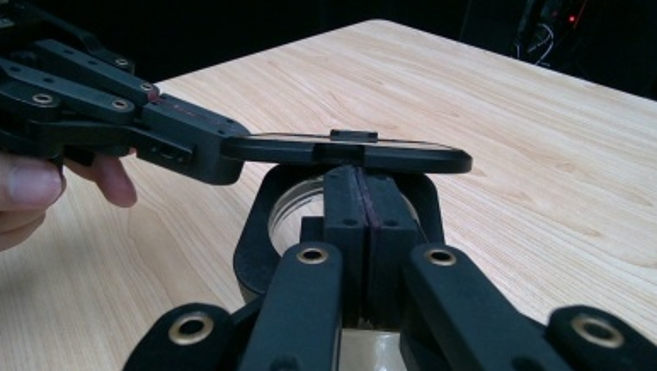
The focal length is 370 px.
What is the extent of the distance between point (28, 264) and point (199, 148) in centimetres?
17.8

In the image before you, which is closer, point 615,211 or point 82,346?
point 82,346

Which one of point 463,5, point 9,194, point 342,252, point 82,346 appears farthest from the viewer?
point 463,5

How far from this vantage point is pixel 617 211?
0.840 ft

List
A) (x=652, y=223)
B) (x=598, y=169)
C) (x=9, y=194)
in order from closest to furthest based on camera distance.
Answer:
(x=9, y=194)
(x=652, y=223)
(x=598, y=169)

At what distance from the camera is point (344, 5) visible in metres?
1.344

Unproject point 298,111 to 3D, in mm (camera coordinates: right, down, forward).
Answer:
(-30, -74, 370)

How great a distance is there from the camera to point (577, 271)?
0.218 metres

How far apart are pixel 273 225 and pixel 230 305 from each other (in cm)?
9.0

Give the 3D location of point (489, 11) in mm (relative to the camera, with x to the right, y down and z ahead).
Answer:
(561, -610, 1291)

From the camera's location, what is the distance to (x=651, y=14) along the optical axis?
1232 millimetres

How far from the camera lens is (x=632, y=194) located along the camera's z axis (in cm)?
26.9

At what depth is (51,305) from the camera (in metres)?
0.206

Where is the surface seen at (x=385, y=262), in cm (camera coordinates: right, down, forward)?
(1.2, 1.7, 7.9)

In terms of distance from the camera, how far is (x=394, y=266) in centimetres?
7.9

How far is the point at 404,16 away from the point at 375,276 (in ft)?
4.866

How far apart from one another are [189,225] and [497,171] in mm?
235

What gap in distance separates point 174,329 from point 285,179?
99mm

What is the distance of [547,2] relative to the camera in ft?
5.084

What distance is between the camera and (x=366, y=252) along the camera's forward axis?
0.273 ft

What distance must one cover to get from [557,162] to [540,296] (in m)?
0.141

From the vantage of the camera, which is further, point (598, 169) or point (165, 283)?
point (598, 169)
